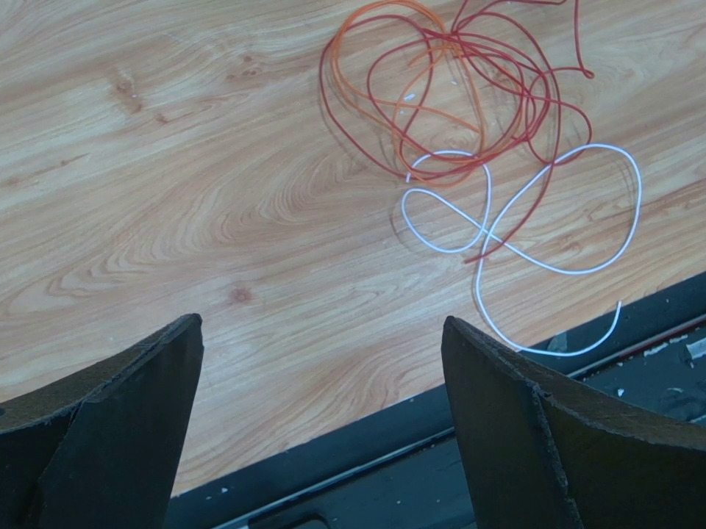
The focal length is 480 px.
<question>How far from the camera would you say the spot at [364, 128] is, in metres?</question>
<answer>0.364 metres.</answer>
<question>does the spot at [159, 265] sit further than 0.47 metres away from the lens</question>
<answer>No.</answer>
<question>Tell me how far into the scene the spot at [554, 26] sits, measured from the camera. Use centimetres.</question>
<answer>39.2 centimetres.</answer>
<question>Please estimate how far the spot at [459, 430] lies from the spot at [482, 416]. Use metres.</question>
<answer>0.022 metres.</answer>
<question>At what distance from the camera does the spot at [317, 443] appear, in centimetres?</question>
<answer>34.4 centimetres.</answer>
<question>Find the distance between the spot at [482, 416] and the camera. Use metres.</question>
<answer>0.112 metres.</answer>
